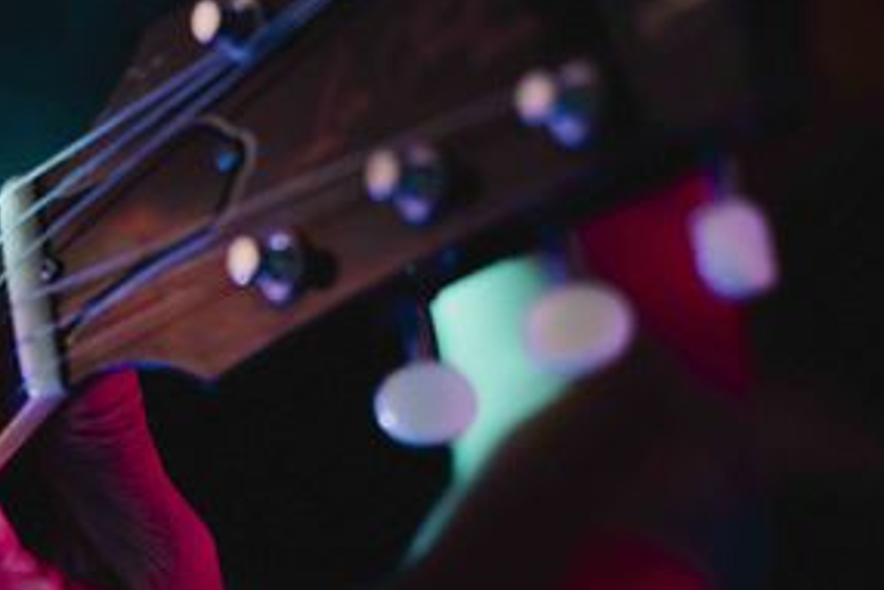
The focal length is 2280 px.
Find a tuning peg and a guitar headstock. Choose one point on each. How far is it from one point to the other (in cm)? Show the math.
Tuning peg: pixel (425, 390), depth ≈ 42.6 cm
Guitar headstock: pixel (431, 54), depth ≈ 43.7 cm
Offset in the image plane ≈ 6.5 cm
Depth offset = 43.7 − 42.6 = 1.1 cm
Straight-line distance = √(offset in the image plane² + depth offset²) = √(6.5² + 1.1²) = 6.6 cm
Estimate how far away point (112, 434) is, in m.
0.505
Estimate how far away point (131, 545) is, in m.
0.515
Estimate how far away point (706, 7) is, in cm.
38.4
